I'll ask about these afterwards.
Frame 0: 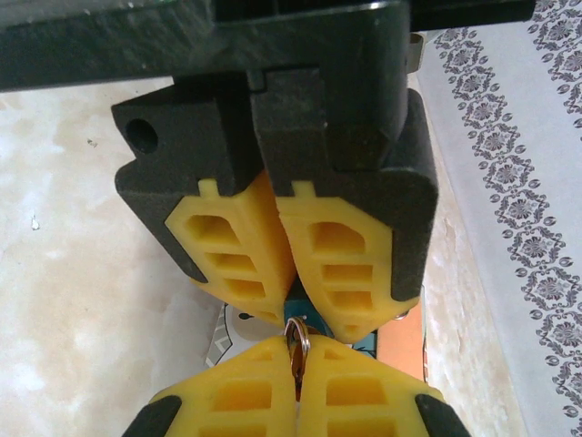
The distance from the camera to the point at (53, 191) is 18.1 cm.
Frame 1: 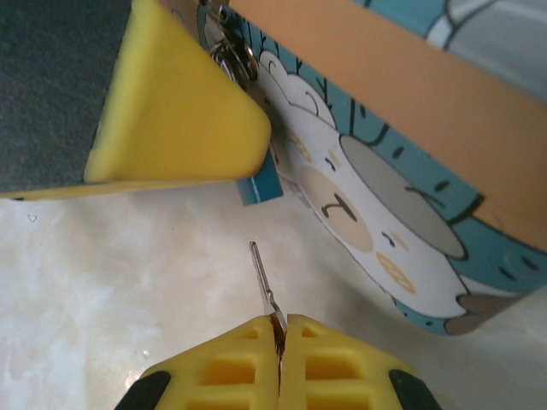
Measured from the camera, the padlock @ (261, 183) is 8.8 cm away.
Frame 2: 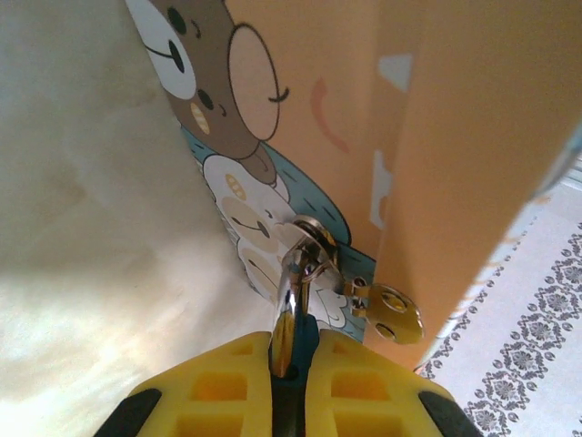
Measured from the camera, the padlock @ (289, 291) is 7.4 cm away.
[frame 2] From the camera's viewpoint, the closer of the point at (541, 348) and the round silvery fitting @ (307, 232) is the round silvery fitting @ (307, 232).
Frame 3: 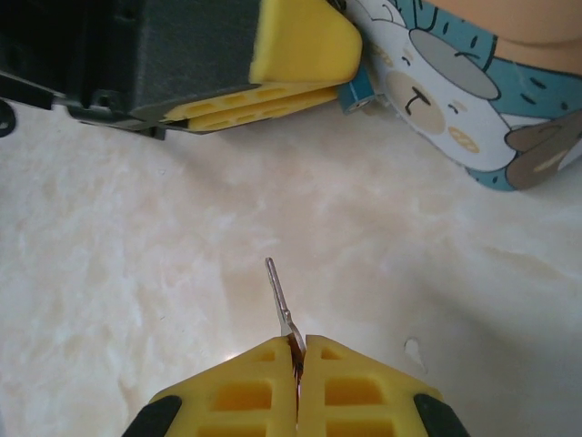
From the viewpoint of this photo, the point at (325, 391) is 6.8 cm away.
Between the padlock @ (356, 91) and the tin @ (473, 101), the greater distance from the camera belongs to the padlock.
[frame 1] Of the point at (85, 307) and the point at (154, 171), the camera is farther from the point at (85, 307).
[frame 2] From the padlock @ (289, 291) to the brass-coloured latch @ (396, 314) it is 2.5 cm.
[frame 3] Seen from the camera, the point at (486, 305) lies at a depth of 11.9 cm.
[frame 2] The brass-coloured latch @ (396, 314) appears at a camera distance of 7.8 cm.
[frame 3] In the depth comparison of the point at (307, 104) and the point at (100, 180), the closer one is the point at (307, 104).
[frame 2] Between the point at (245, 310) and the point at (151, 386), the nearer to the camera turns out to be the point at (151, 386).
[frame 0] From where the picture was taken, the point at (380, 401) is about 6.6 cm away.
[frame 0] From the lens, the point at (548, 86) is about 52.9 cm away.
